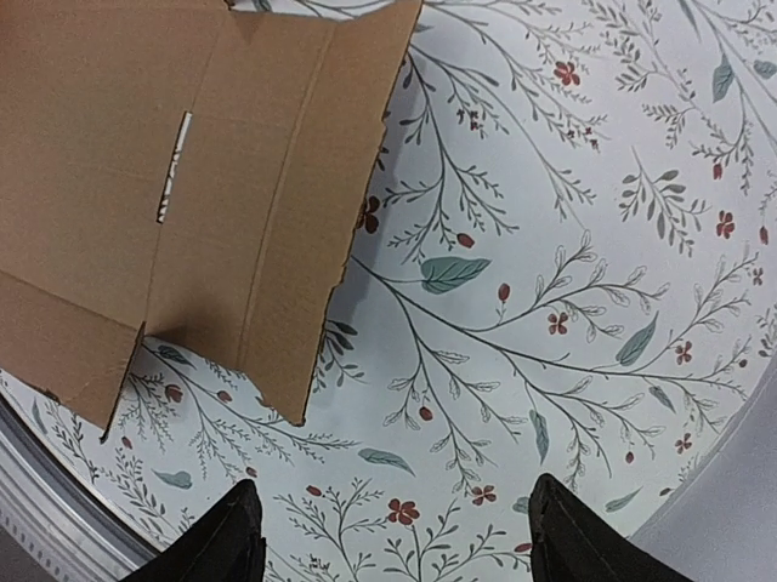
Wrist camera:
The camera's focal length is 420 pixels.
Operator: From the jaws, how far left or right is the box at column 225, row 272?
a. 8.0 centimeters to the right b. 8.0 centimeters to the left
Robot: b
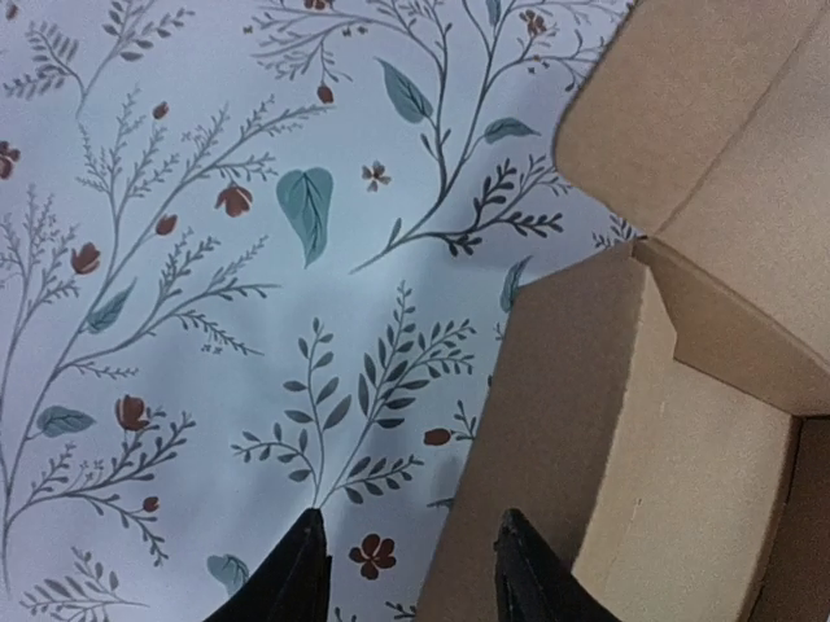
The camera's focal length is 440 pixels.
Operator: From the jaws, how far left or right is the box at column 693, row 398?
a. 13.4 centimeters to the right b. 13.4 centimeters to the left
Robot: a
